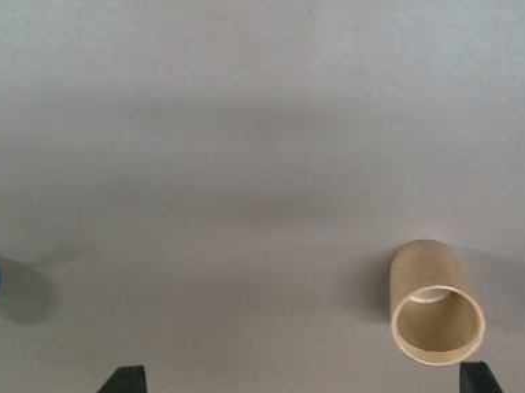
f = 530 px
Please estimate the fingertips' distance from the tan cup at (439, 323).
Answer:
Something like 15.7 inches.
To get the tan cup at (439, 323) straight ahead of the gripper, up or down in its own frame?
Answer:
Shift down.
